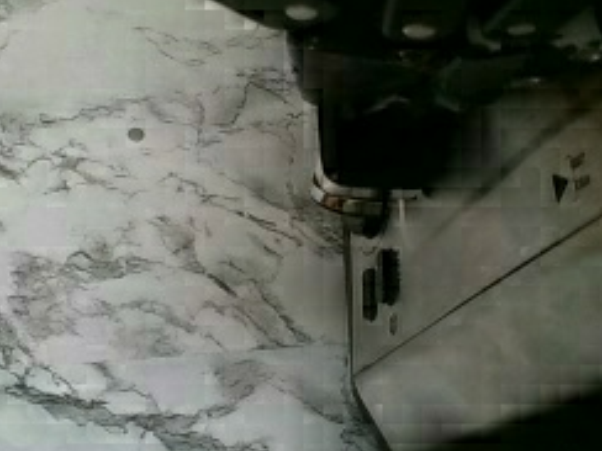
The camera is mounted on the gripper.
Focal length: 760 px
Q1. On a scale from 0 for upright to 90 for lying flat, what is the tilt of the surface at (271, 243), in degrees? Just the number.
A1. 90

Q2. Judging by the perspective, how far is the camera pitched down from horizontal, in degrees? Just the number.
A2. 63

